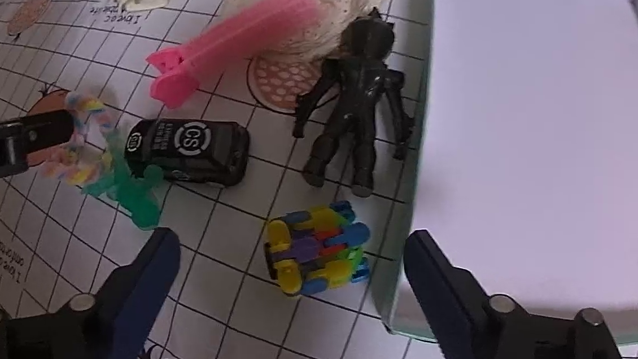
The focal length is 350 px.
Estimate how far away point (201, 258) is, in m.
0.17
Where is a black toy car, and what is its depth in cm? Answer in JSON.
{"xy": [196, 150], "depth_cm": 16.0}
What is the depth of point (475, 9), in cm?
20.1
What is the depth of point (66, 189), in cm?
19.6
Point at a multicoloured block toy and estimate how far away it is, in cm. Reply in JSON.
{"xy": [315, 248], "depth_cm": 12.8}
